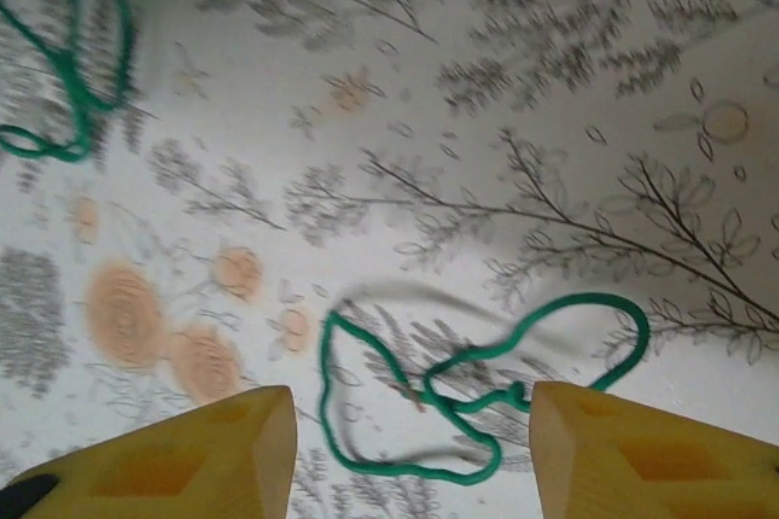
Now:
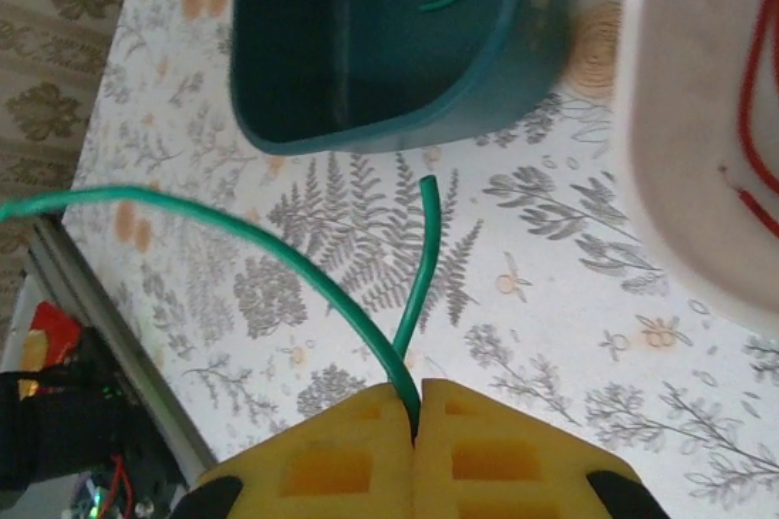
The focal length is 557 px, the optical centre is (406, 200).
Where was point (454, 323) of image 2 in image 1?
[133, 150]
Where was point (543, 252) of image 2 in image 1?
[217, 30]
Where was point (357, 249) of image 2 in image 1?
[9, 90]
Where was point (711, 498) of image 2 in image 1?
[422, 266]
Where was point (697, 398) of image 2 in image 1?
[396, 157]
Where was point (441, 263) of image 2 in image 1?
[106, 78]
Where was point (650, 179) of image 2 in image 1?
out of view
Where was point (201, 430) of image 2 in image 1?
out of view
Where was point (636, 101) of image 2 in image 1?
out of view
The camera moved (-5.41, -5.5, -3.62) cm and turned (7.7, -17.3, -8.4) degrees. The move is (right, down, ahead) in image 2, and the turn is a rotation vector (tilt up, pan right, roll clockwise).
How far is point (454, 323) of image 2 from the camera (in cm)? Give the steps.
In image 1: (133, 150)
Lens distortion: small
Corrected for the turn = (133, 150) rotated by (-7.7, 17.3, 8.4) degrees = (324, 202)
Disparity in x = 324 - 454 = -130 px
Pixels from centre = 324 - 406 = -82 px
Depth = (focal length · move right - pixels from centre · move ahead) / disparity = (557 · (-5.41) - (-82) · (-3.62)) / (-130) = (-3013.37 - 296.84) / (-130) = -3310.21 / (-130) = 25.5 cm
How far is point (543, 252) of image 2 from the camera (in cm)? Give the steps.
In image 1: (217, 30)
Lens distortion: small
Corrected for the turn = (217, 30) rotated by (-7.7, 17.3, 8.4) degrees = (414, 103)
Disparity in y = 103 - 252 = -149 px
Pixels from centre = 103 - 200 = -97 px
Depth = (focal length · move down - pixels from centre · move ahead) / disparity = (557 · (-5.5) - (-97) · (-3.62)) / (-149) = (-3063.5 - 351.14) / (-149) = -3414.64 / (-149) = 22.9 cm
